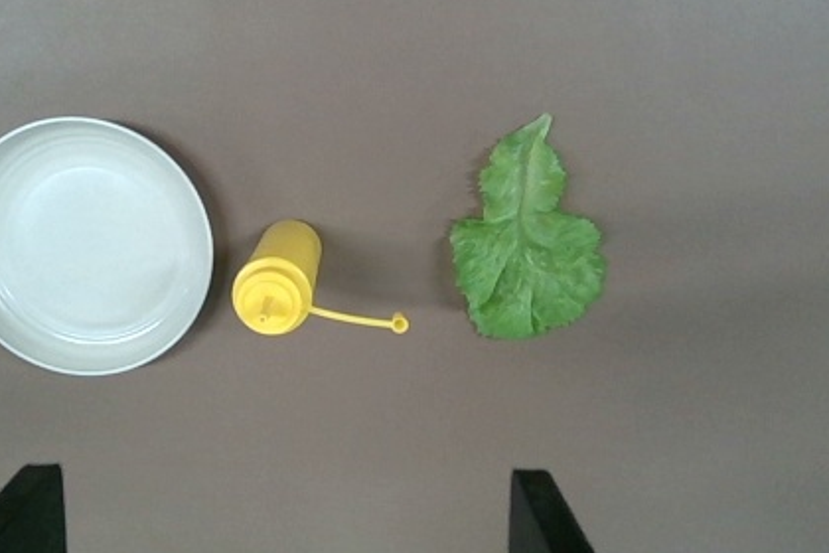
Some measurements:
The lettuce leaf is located 0.440 metres from the end effector's fingertips.
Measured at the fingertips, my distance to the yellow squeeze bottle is 0.278 metres.
